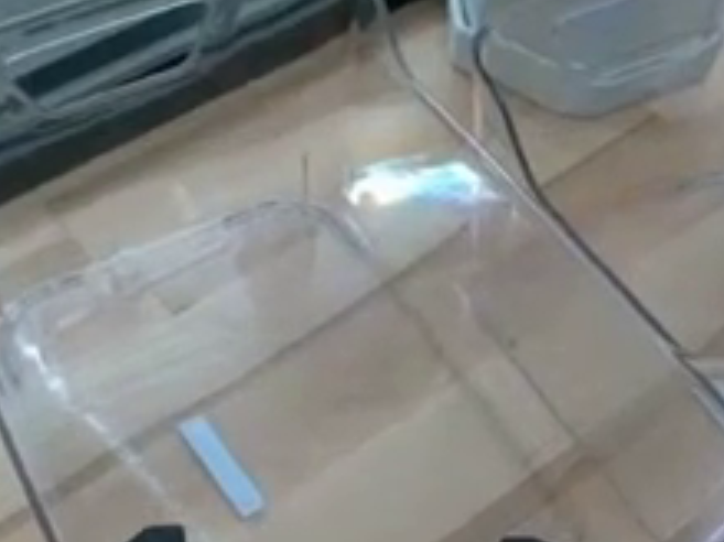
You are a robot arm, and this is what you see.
Question: Give the 3D distance separating the point at (362, 507) and the point at (497, 223).
Answer: 14 centimetres

Question: How far are the point at (358, 57) and the point at (97, 487) from each other?
Answer: 25 centimetres

Question: For this image, determine the depth of the point at (497, 223).
Answer: 44 centimetres

